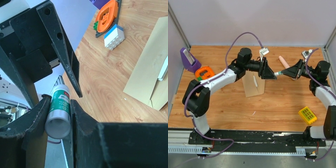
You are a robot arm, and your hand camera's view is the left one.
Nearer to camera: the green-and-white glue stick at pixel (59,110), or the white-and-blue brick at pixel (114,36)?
Closer: the green-and-white glue stick
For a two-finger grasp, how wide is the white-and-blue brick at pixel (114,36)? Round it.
Probably around 9 cm.
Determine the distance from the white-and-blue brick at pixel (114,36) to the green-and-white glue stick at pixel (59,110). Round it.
About 46 cm apart.
